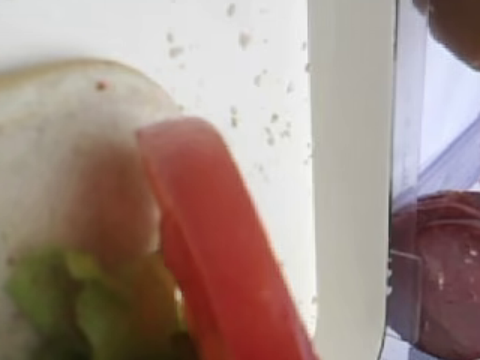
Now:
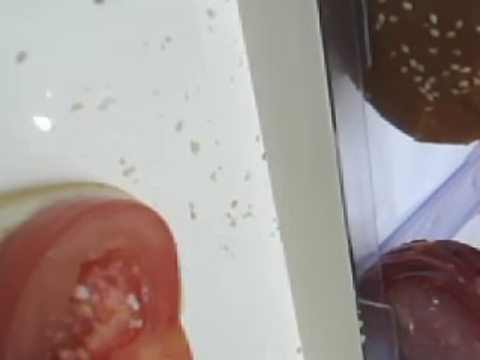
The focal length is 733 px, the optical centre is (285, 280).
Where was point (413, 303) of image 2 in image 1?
[446, 254]
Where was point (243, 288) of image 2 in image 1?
[272, 220]
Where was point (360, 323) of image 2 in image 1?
[389, 272]
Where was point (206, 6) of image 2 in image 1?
out of view
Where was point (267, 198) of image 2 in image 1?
[305, 119]
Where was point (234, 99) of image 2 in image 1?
out of view
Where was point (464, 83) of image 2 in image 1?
out of view
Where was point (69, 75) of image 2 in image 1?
out of view
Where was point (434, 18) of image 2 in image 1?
out of view
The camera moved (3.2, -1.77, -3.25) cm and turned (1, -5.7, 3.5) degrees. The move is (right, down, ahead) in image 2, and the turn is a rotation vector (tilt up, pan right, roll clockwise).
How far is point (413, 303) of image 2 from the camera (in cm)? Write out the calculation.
Match in image 1: (446, 254)
Lens distortion: small
With the camera's turn undone = (446, 254) rotated by (-1, 5.7, -3.5) degrees = (523, 254)
Disparity in x = 523 - 413 = 110 px
Pixels from centre = 523 - 285 = 238 px
Depth = (focal length · move right - pixels from centre · move ahead) / disparity = (733 · 3.2 - 238 · (-3.25)) / 110 = (2345.6 - (-773.5)) / 110 = 3119.1 / 110 = 28.4 cm
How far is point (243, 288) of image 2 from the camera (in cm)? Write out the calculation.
Match in image 1: (272, 220)
Lens distortion: small
With the camera's turn undone = (272, 220) rotated by (-1, 5.7, -3.5) degrees = (342, 231)
Disparity in x = 342 - 243 = 99 px
Pixels from centre = 342 - 285 = 57 px
Depth = (focal length · move right - pixels from centre · move ahead) / disparity = (733 · 3.2 - 57 · (-3.25)) / 99 = (2345.6 - (-185.25)) / 99 = 2530.85 / 99 = 25.6 cm
